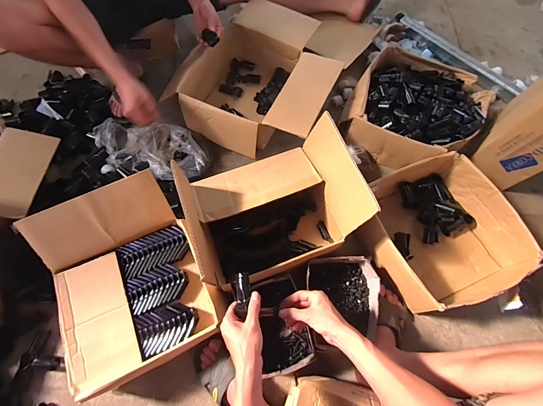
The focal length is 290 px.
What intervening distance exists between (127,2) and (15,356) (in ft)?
3.379

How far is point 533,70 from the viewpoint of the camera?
1033 millimetres

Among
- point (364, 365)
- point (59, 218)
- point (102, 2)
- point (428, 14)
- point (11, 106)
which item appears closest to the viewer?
point (364, 365)

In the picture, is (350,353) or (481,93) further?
(481,93)

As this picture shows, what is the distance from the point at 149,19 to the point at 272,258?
35.06 inches

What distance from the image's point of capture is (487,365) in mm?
467

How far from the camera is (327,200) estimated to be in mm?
718

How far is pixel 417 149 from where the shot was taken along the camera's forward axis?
2.557ft

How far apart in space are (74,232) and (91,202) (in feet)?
0.261

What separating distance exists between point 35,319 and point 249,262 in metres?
0.552

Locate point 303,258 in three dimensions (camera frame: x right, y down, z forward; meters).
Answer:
(0.077, 0.132, 0.691)

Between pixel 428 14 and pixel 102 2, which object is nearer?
pixel 102 2

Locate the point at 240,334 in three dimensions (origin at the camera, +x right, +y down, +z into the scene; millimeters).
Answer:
(-53, 222, 490)

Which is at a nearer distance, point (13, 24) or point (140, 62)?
point (13, 24)

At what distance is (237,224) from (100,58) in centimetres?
55.9

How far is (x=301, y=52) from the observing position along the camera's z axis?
0.913m

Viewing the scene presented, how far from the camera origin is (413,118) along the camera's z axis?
2.727 feet

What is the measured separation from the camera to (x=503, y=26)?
1.062m

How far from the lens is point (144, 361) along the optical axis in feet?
2.020

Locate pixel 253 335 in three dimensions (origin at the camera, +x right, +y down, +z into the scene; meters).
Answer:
(-0.030, 0.222, 0.486)

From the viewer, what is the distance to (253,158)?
0.890 meters

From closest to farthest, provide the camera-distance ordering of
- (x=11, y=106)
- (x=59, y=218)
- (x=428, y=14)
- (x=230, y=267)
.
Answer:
(x=59, y=218), (x=230, y=267), (x=11, y=106), (x=428, y=14)

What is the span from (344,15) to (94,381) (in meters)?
1.292
